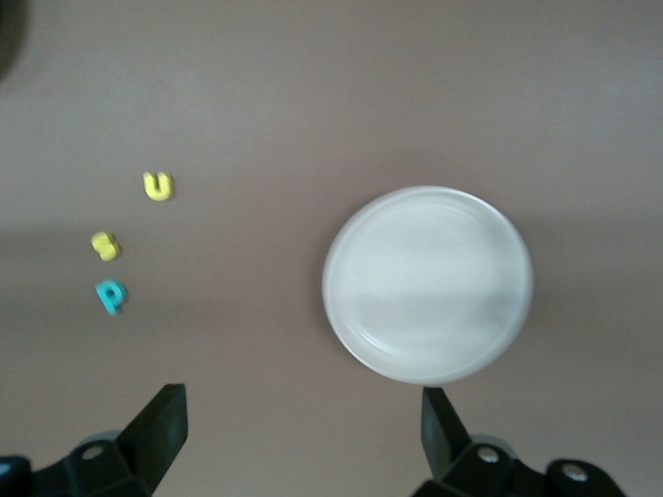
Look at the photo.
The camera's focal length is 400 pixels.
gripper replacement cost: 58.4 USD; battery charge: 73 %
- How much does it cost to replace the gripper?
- 58.4 USD
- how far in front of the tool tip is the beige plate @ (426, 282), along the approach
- approx. 25 centimetres
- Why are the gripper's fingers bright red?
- They aren't red; the gripper's fingers are black.
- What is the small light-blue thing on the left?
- It's a small piece shaped like the letter P.
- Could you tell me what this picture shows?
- A robot's two dark gripper fingers reach in over a plain greyish-brown surface holding a round pale dish and a few small colourful letter-shaped pieces.
